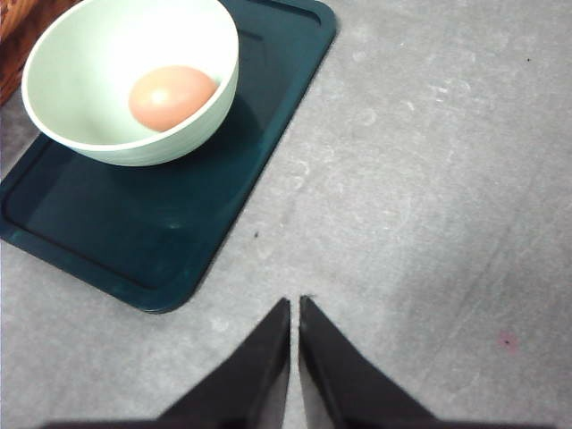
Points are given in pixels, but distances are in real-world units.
The distance of point 416,34 from point 38,204 is about 0.305 m.
The distance of point 102,237 from point 248,229 is about 0.095 m.
The distance of point 377,393 from point 222,211 is about 0.204 m.
The camera sees point 102,237 at a depth of 0.266 m.
The range from the camera to point 416,34 is 0.318 m.
